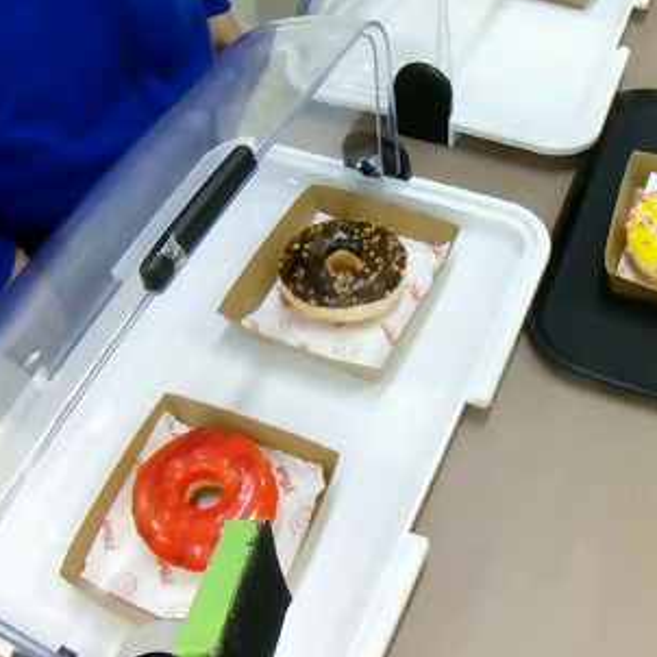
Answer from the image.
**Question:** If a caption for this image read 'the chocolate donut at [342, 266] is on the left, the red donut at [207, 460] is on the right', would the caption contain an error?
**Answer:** yes

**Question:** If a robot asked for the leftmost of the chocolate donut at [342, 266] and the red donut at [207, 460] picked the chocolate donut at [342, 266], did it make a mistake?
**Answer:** yes

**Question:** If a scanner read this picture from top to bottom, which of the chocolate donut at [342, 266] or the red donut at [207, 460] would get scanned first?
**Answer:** the chocolate donut

